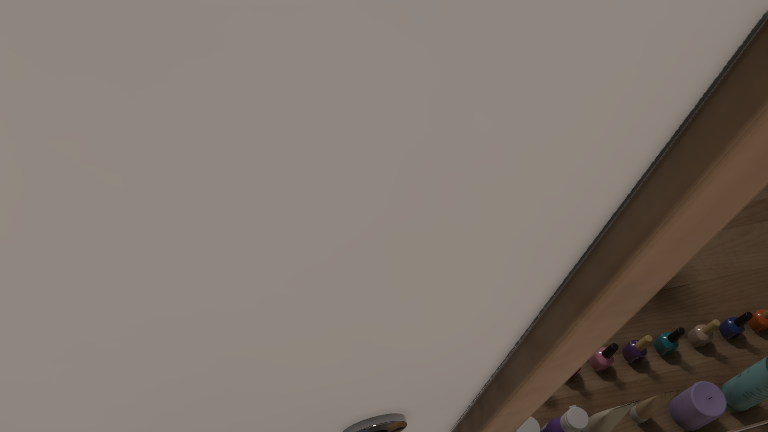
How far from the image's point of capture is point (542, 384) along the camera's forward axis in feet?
1.347

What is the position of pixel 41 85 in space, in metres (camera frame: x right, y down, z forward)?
(-0.073, -0.028, 0.153)

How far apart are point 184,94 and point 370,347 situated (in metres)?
0.205

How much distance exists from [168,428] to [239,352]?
0.091 meters

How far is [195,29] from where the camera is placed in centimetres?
15.2

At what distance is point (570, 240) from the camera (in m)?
0.302

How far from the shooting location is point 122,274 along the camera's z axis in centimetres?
22.7

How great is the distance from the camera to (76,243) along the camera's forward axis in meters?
0.206

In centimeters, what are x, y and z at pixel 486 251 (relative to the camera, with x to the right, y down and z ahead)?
(4.1, 1.4, 28.8)

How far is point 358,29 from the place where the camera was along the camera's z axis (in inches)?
6.49

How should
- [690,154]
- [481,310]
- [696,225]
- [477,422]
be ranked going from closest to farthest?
[690,154]
[696,225]
[481,310]
[477,422]

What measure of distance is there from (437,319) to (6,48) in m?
0.234

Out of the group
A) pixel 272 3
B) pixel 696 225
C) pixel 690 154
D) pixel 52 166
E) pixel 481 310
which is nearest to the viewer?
pixel 272 3

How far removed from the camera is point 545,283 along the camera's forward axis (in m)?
0.337

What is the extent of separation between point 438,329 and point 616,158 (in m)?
0.136

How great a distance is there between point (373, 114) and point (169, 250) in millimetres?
80

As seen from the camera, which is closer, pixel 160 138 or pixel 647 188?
pixel 160 138

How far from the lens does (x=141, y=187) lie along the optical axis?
0.631ft

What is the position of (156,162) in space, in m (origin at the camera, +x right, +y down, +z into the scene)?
(-0.058, -0.014, 0.185)

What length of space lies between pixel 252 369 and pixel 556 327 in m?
0.147

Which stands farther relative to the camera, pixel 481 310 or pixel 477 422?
pixel 477 422

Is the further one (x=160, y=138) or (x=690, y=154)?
(x=690, y=154)

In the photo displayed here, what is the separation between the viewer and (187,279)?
0.791 feet
